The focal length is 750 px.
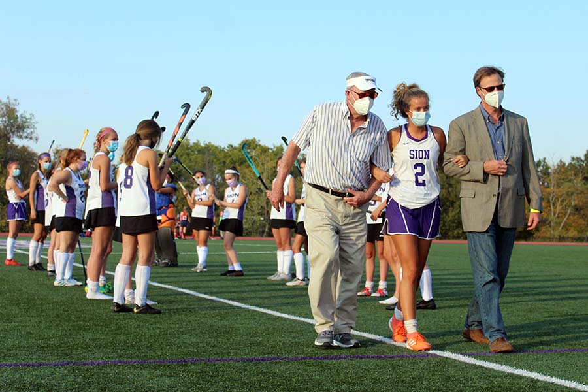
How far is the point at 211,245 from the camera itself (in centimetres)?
2939

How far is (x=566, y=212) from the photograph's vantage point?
239 ft

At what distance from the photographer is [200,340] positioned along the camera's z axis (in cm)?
641

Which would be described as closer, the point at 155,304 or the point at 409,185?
the point at 409,185

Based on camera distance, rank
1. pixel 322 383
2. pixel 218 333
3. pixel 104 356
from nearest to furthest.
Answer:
pixel 322 383 → pixel 104 356 → pixel 218 333

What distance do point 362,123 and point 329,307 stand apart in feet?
5.16

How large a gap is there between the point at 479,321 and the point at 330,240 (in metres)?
1.49

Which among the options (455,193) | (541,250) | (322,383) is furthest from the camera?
(455,193)

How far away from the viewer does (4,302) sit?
9.23 m

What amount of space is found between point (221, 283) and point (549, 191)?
64764mm

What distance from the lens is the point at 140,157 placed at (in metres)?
8.27

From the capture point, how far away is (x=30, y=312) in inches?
323

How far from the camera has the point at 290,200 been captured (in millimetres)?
13180

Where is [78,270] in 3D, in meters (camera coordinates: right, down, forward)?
(-4.35, 1.49, 15.04)

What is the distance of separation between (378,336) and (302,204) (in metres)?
6.33

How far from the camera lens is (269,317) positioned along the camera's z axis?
8047 mm

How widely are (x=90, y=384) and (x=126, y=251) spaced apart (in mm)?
3988

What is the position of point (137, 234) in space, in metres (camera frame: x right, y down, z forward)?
(-1.74, 0.43, 8.30)

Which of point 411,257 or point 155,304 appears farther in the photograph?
point 155,304

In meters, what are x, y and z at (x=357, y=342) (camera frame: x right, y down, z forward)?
(0.53, 1.21, 6.17)

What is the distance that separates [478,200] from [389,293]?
5.46 metres

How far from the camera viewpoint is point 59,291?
10.6 metres

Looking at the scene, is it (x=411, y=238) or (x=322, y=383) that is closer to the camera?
(x=322, y=383)
